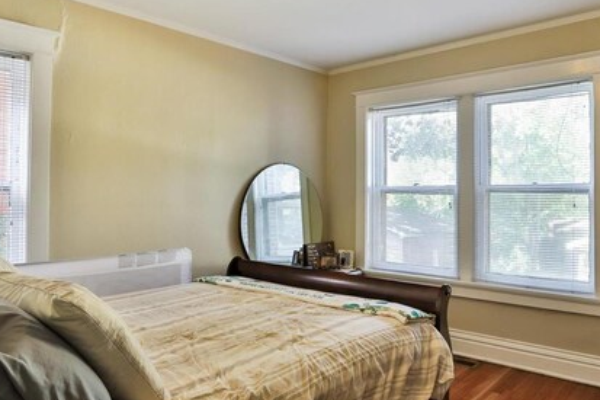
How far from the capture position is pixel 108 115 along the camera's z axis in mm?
2910

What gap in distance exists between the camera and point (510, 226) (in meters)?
3.42

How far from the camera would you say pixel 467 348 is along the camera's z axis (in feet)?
11.8

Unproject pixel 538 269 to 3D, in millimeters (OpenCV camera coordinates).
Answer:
(1676, 487, 3301)

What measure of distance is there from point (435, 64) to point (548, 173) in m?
1.23

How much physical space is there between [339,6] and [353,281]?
172 cm

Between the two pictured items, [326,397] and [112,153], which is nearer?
[326,397]

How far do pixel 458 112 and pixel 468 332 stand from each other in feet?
5.54

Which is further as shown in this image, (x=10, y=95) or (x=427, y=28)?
(x=427, y=28)

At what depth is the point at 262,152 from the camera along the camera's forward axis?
12.7 ft

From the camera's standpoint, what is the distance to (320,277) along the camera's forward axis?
8.88ft

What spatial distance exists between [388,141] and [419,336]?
7.86 feet

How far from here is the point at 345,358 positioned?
167cm

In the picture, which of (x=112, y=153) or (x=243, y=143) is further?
(x=243, y=143)

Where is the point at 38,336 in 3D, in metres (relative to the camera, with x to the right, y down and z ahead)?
(-0.61, 0.32, 1.10)

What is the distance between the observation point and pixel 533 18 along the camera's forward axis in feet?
10.2

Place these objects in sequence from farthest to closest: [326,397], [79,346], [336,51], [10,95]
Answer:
1. [336,51]
2. [10,95]
3. [326,397]
4. [79,346]

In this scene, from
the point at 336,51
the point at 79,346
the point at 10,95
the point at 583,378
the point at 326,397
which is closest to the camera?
the point at 79,346

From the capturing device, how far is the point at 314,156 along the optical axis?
4.37 meters

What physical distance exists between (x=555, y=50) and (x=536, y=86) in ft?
0.87

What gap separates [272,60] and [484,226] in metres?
2.17

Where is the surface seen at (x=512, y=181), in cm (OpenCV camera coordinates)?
(155, -14, 341)

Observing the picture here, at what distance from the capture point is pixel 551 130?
3237 millimetres
